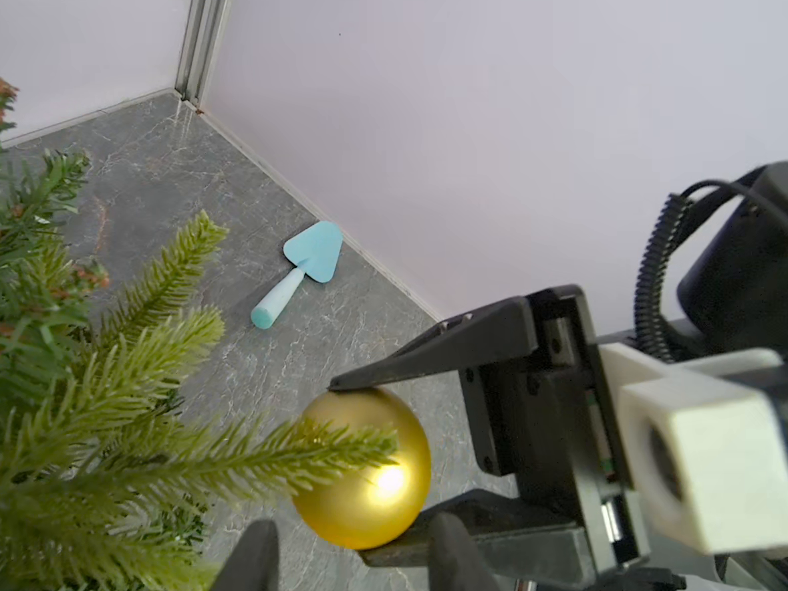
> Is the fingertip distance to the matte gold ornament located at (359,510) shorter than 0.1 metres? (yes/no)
Yes.
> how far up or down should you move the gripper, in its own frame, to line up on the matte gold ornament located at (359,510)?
0.033 metres down.
